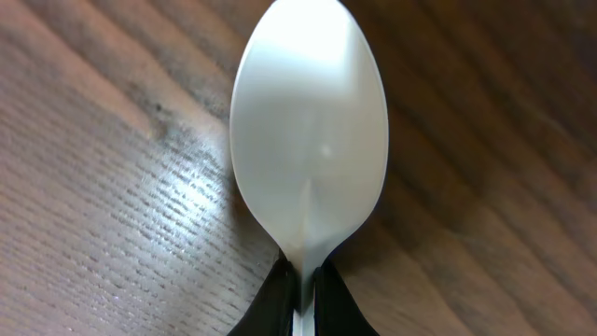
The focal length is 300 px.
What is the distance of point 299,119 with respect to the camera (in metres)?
0.07

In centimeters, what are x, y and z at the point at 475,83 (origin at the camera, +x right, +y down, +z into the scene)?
(4.6, -2.2, 7.9)

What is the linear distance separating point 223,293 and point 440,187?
0.252 ft

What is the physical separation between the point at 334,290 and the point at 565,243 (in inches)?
3.14

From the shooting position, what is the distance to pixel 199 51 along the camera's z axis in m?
0.08

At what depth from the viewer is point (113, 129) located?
82 mm

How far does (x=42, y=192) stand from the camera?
0.289 feet

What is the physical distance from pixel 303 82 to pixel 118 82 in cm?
4.8

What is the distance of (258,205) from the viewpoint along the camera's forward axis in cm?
8.3

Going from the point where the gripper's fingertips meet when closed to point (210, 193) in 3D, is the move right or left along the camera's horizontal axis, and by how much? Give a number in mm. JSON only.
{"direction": "left", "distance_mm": 25}

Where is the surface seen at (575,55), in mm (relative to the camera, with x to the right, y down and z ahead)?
(70, -29, 76)

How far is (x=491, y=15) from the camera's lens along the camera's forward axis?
0.240 ft

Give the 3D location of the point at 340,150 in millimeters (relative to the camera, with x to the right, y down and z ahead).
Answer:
(10, -4, 76)

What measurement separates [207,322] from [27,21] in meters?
0.10

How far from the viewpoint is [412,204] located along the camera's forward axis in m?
0.09

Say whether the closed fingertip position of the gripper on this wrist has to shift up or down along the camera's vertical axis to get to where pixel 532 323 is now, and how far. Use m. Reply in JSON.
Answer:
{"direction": "down", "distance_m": 0.021}

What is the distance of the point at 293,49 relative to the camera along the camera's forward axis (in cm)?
7.1

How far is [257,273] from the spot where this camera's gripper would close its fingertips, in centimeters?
1.3

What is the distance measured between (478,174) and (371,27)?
0.168ft

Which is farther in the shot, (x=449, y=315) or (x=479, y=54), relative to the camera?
(x=449, y=315)

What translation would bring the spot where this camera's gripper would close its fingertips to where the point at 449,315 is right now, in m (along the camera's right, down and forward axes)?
(0.052, 0.017, 0.009)

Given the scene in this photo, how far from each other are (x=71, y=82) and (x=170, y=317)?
0.08m

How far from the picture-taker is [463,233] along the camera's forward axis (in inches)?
3.67
